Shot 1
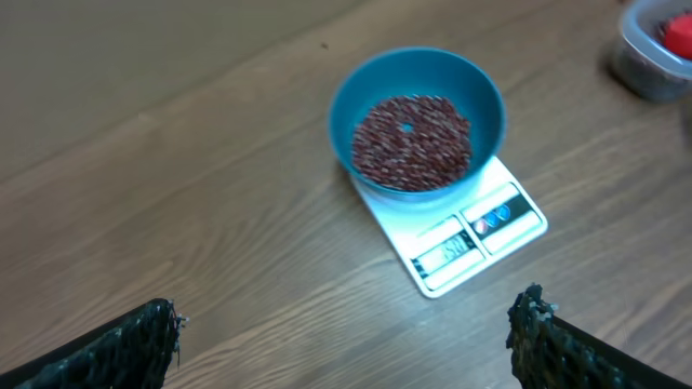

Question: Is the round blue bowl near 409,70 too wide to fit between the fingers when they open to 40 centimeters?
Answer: No

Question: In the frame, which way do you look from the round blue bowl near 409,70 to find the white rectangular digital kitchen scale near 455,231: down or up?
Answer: Down

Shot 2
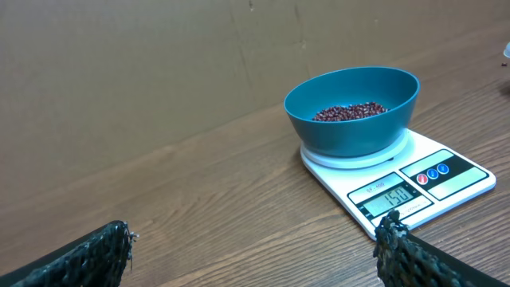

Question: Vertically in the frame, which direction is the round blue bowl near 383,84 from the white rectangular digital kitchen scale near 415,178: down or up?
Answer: Up

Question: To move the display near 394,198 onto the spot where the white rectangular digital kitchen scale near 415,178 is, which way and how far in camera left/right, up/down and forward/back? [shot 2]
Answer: 3.0 centimeters to the right, 1.9 centimeters up, 1.1 centimeters forward

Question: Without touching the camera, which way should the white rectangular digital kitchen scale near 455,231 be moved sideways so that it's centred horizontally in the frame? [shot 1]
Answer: Left

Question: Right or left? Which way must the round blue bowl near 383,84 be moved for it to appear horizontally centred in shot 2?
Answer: Left

